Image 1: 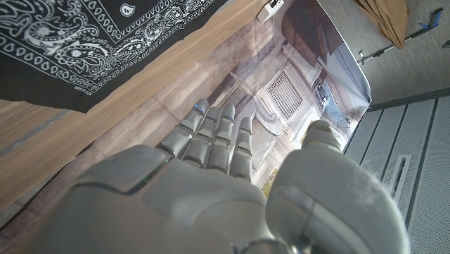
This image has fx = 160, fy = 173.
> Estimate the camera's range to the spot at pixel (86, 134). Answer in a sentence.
The depth of the spot at pixel (86, 134) is 42.7 centimetres.
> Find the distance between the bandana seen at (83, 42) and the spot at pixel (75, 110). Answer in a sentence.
Measured in 3D, the distance from the bandana seen at (83, 42) to the spot at pixel (75, 110) is 16.7 centimetres.
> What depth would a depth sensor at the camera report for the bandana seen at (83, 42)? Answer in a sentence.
Looking through the camera, the bandana seen at (83, 42) is about 20.5 centimetres away.
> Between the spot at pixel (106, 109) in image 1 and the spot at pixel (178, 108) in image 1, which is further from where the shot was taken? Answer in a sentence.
From the camera's viewpoint, the farther of the spot at pixel (178, 108) in image 1 and the spot at pixel (106, 109) in image 1 is the spot at pixel (178, 108) in image 1.
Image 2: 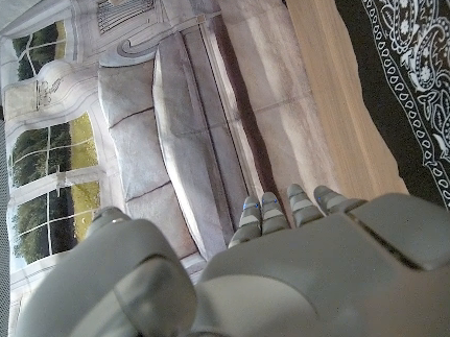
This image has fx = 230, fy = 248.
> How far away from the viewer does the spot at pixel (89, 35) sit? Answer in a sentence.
The camera is separated from the spot at pixel (89, 35) by 75.4 centimetres.
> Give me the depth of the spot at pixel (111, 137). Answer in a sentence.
The camera sees the spot at pixel (111, 137) at a depth of 64.0 centimetres.
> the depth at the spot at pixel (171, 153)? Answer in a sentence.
The spot at pixel (171, 153) is at a depth of 55.9 centimetres.
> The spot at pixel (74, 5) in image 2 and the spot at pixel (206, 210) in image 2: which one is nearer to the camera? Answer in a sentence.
Weighing the spot at pixel (74, 5) in image 2 against the spot at pixel (206, 210) in image 2 for camera distance, the nearer is the spot at pixel (206, 210) in image 2.
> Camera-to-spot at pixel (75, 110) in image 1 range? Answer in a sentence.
The picture puts the spot at pixel (75, 110) in image 1 at a depth of 30.8 centimetres.
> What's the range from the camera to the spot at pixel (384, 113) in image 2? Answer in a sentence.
As far as I can tell, the spot at pixel (384, 113) in image 2 is 25.4 centimetres from the camera.
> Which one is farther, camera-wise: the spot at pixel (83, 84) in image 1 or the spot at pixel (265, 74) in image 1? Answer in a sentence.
When the spot at pixel (83, 84) in image 1 and the spot at pixel (265, 74) in image 1 are compared by camera distance, the farther is the spot at pixel (265, 74) in image 1.
